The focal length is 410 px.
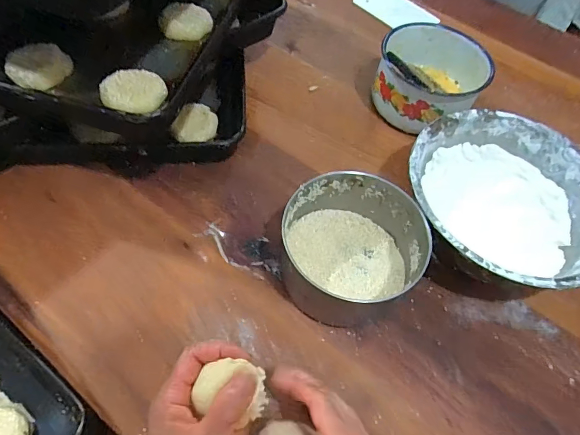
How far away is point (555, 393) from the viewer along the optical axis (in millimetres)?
399

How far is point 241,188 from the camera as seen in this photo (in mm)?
498

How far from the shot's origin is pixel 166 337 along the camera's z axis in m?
0.39

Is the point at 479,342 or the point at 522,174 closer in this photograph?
the point at 479,342

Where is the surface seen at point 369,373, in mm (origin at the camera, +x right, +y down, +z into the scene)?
(76, 149, 392)

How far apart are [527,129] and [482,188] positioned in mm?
85

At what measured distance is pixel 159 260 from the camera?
0.43 m

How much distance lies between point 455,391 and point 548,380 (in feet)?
0.33

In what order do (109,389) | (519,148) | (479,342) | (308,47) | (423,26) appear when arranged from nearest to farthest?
1. (109,389)
2. (479,342)
3. (519,148)
4. (423,26)
5. (308,47)

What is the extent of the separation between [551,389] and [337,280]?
232 mm

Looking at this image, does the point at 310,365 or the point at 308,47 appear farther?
the point at 308,47

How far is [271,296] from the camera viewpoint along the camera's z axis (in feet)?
1.37

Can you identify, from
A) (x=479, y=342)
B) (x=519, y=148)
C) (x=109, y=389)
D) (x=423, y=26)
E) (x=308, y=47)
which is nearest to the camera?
(x=109, y=389)

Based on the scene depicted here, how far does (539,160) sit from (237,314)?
408 mm

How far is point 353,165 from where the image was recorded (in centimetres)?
53.3

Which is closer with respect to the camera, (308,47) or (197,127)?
(197,127)

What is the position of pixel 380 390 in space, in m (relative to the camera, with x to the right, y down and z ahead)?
(0.085, 0.162, 0.385)

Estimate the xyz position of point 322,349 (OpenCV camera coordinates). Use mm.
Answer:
(31, 128, 397)

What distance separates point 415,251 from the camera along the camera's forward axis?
0.41 m

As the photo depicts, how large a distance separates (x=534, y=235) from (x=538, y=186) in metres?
0.06

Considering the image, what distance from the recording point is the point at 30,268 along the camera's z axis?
1.345ft

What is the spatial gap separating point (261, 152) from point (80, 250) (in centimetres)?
24.0

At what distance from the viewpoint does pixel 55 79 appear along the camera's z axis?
1.387 feet
